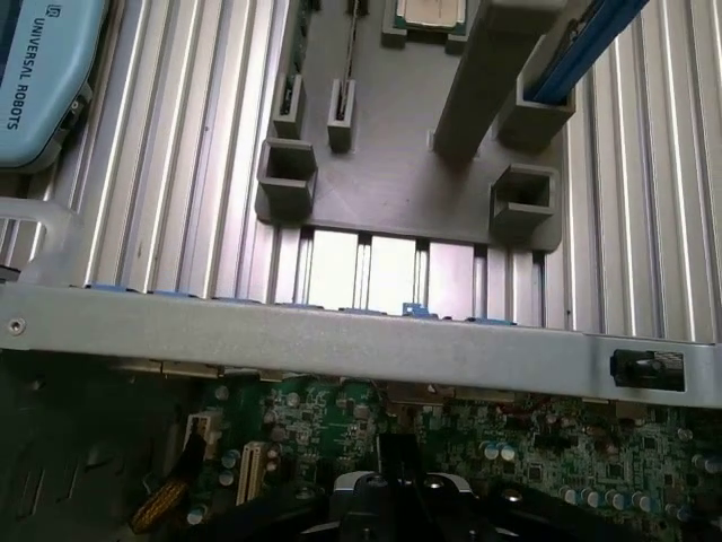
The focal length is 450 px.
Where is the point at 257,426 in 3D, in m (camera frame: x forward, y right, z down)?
(0.256, -0.059, 0.087)

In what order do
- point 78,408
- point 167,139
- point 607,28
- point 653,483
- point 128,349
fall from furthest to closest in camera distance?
point 167,139 → point 653,483 → point 607,28 → point 78,408 → point 128,349

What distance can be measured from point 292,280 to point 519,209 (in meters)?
0.15

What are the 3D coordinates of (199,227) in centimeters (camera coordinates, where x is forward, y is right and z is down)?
(30.2, -11.0, -3.3)

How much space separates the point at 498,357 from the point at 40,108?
12.61 inches

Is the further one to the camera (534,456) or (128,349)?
(534,456)

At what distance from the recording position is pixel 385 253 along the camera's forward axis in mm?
300

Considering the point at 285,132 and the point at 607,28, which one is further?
the point at 285,132

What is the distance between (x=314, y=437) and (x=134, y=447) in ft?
0.31

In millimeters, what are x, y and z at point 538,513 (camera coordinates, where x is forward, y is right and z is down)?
(93, 38, 50)

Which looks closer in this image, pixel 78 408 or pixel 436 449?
pixel 78 408

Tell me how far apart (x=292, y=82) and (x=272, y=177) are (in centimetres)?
7.4

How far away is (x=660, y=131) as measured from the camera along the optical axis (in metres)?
0.33

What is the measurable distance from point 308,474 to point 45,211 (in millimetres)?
184

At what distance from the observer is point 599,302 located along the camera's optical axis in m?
0.30

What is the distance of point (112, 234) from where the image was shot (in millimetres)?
298

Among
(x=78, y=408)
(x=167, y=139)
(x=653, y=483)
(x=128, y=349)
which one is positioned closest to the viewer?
(x=128, y=349)

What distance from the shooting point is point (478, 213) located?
30.4cm

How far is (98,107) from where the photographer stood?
32.2cm

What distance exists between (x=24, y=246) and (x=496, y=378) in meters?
0.32

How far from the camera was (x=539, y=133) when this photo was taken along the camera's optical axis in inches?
11.93

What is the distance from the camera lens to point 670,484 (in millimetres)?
250

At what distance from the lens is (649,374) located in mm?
109
